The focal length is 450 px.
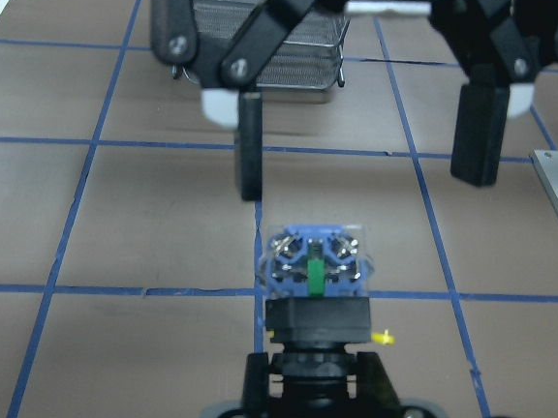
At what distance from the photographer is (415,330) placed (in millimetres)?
516

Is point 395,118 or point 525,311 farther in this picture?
point 395,118

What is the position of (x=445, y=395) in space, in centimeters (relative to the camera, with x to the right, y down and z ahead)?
(17.7, 19.9, 47.5)

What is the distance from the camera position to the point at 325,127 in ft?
2.344

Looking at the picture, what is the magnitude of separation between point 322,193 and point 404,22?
1.677ft

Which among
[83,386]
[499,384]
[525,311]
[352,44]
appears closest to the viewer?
[83,386]

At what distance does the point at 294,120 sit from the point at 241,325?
1.162 feet

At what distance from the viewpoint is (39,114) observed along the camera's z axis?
0.676 m

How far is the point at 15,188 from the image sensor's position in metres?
0.589

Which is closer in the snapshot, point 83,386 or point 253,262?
point 83,386

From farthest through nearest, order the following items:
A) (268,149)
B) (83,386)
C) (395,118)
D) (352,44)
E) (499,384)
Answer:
(352,44) → (395,118) → (268,149) → (499,384) → (83,386)

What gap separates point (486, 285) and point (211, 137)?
432 millimetres

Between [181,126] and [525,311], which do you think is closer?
[525,311]

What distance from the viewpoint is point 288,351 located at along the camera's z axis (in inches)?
5.58

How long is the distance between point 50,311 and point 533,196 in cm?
66.3

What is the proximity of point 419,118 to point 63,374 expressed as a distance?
2.063 ft

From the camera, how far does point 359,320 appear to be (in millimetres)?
142

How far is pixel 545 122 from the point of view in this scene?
767mm

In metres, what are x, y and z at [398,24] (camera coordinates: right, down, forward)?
(0.245, -0.378, 0.925)

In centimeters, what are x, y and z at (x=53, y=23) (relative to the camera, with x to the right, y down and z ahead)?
(-41.0, -33.8, 81.8)

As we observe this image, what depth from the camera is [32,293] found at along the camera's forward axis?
0.503 meters

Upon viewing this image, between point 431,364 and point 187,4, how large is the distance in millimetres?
472

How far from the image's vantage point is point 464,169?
175mm
